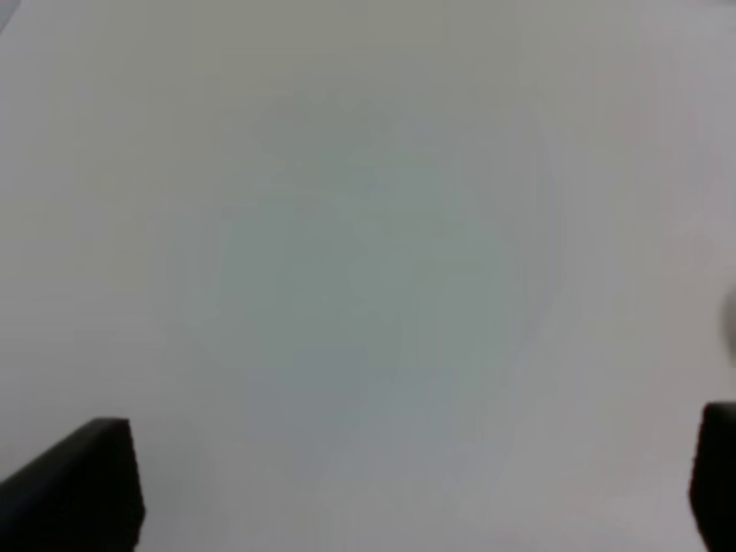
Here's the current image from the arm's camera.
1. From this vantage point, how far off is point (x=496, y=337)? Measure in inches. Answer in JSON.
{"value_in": 16.7}
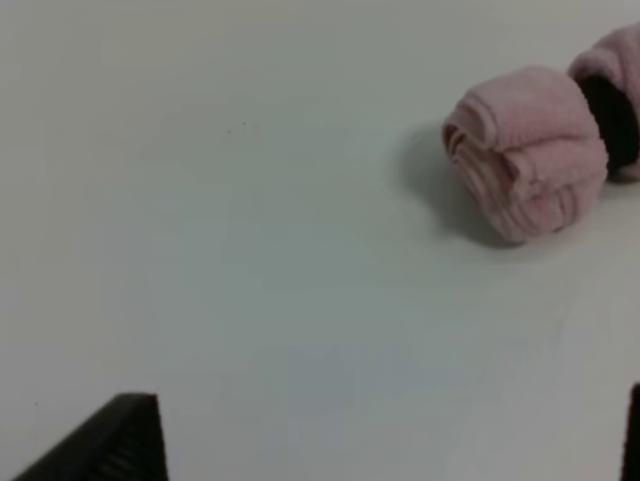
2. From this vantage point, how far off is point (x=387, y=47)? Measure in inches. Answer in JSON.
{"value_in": 22.4}
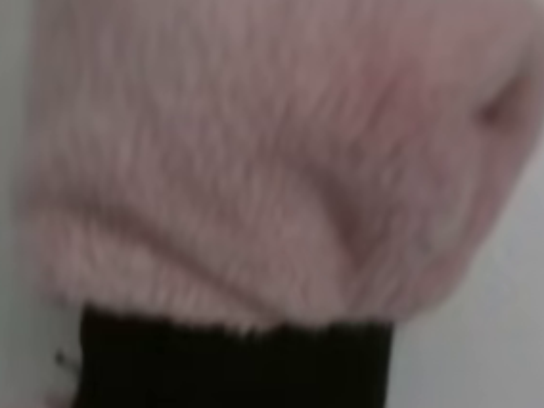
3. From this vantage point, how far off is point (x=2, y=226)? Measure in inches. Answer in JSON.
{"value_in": 7.6}
